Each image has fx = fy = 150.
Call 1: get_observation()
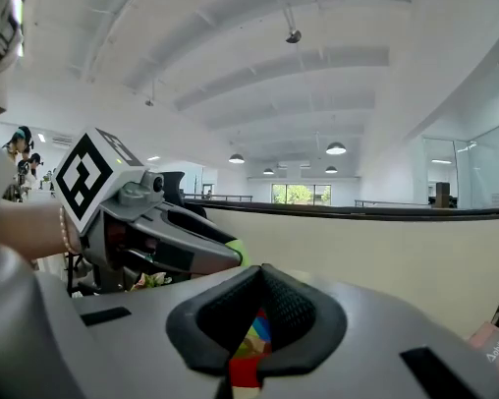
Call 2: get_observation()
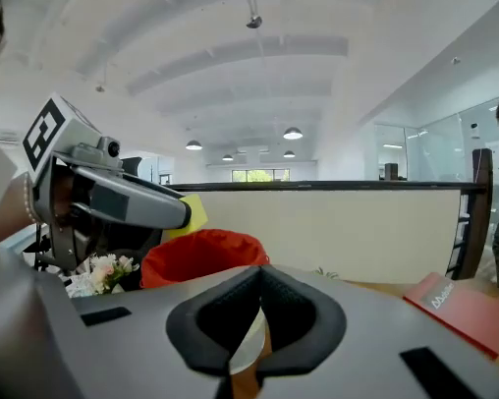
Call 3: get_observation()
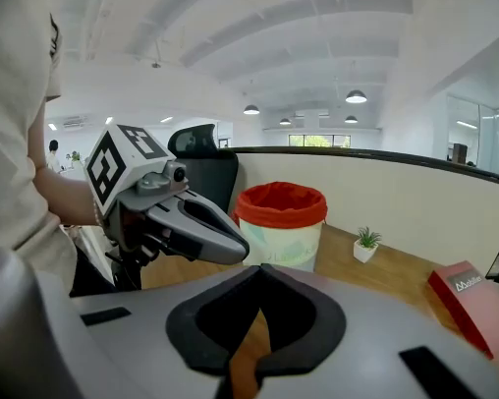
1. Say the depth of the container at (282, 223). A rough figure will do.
0.2 metres
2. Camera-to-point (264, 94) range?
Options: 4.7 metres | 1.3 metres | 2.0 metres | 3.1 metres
4.7 metres
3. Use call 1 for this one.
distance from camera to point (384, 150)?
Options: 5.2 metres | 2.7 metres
2.7 metres
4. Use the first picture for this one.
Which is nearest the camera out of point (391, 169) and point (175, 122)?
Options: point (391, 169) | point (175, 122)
point (391, 169)
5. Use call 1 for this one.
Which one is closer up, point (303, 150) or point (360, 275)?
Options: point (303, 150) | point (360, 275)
point (360, 275)
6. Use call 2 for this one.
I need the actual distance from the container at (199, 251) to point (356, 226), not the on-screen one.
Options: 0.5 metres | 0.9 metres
0.5 metres
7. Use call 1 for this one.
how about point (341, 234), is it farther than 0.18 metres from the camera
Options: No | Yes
Yes
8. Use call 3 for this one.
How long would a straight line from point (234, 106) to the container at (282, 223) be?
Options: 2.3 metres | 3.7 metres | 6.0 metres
6.0 metres
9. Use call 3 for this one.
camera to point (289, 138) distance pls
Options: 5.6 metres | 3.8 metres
5.6 metres
